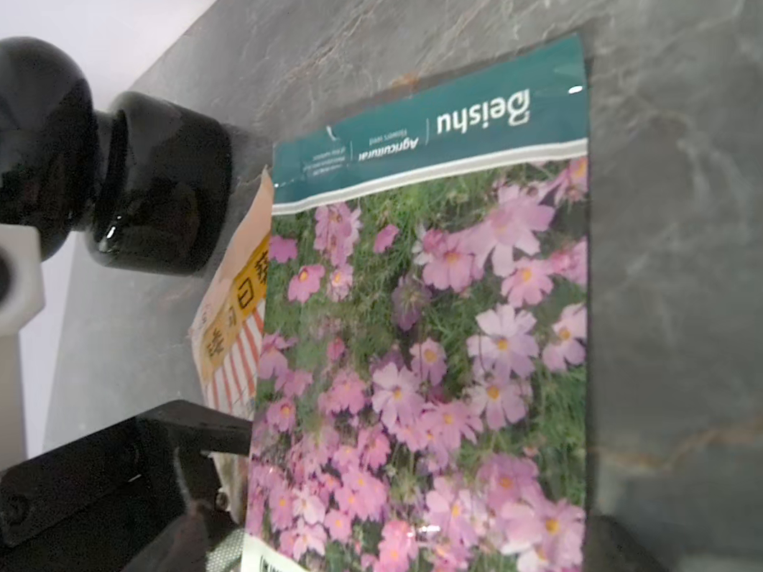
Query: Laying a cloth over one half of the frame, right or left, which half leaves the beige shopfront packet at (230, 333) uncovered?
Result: right
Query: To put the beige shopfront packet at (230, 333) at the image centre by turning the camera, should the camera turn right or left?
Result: left
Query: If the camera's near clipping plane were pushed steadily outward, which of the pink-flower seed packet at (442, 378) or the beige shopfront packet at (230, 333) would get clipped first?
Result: the pink-flower seed packet
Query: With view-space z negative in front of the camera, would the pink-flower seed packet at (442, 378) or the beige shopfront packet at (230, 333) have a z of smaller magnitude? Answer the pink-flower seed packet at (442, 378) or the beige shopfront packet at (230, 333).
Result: the pink-flower seed packet
